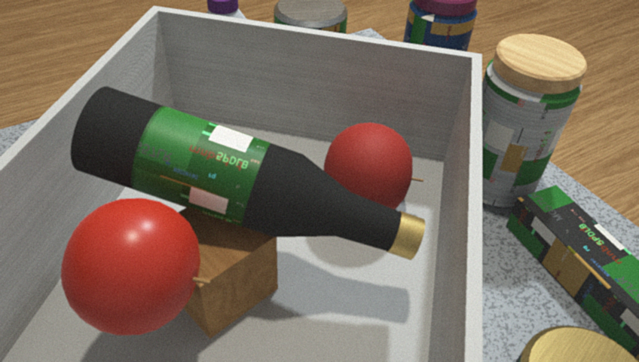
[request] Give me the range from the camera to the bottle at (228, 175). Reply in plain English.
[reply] I'd estimate 328 mm.
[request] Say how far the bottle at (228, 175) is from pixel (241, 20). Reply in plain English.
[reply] They're about 203 mm apart.
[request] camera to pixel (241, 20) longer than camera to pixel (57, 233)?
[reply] Yes
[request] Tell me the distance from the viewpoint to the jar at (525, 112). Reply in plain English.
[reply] Somewhere near 408 mm.
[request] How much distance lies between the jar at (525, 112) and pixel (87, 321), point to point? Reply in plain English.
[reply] roughly 337 mm
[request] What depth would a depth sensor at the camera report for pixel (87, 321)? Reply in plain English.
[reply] Roughly 286 mm from the viewpoint.
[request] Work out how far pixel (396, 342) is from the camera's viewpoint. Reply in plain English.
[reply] It's 380 mm away.
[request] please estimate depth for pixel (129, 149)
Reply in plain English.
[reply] Pixel (129, 149) sits about 326 mm away.
